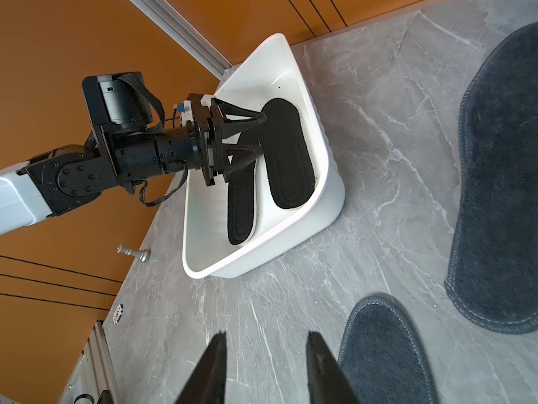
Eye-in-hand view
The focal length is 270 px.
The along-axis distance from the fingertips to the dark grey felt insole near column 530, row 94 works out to 18.7 cm.
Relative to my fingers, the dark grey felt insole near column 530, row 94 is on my right.
